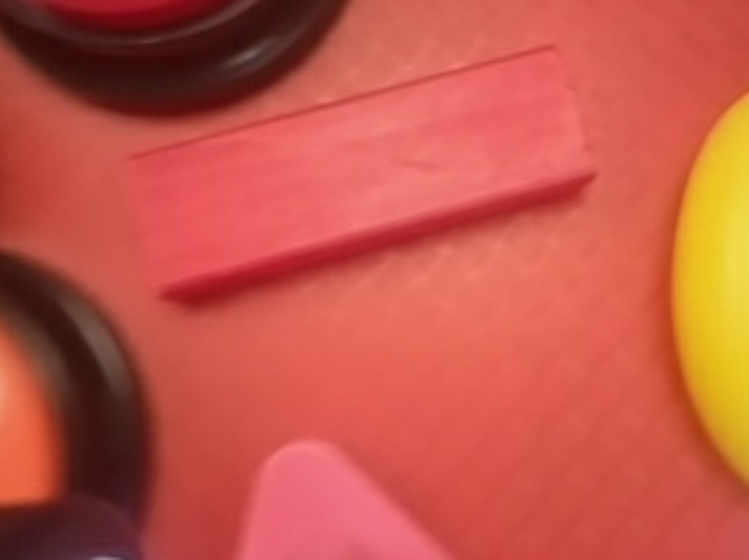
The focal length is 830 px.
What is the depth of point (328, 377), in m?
0.175
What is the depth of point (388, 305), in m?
0.178
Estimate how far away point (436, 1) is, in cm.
18.9
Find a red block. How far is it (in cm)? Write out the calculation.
Pixel: (363, 172)
Edges: (144, 234), (578, 115)
Size in pixels = √((578 - 144)² + (234 - 115)²) = 450 px
Physical size ≈ 9.1 cm
Distance = focal length · physical size / size in pixels = 830 · 9.1 / 450 = 16.8 cm
